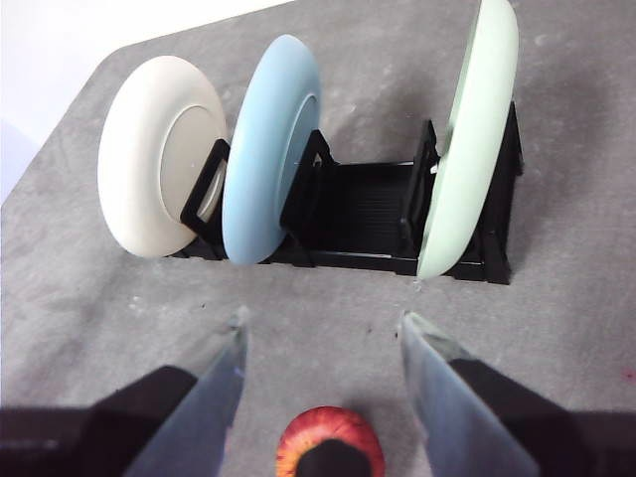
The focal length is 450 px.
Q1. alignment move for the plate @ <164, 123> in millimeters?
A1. Left: 140 millimetres and up: 23 millimetres.

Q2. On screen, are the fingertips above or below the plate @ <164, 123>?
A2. Below.

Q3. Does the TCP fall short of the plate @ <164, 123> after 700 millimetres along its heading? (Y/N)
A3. N.

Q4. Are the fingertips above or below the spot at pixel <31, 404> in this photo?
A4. Above.

